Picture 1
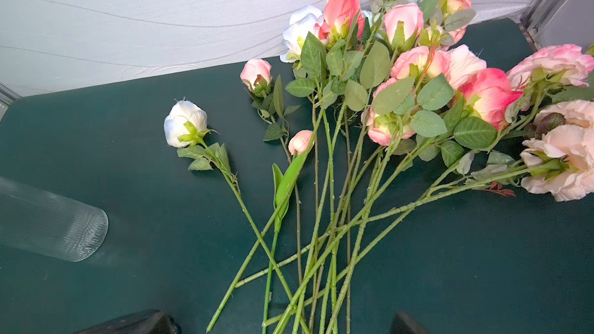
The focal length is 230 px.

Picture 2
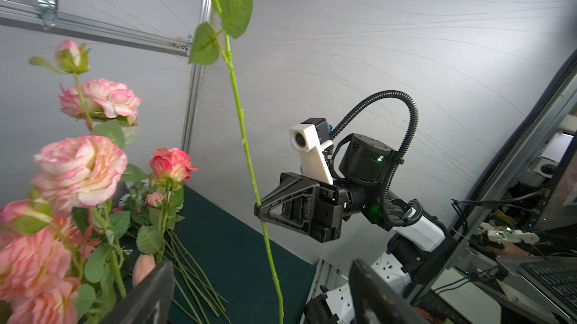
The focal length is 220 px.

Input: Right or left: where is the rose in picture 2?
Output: left
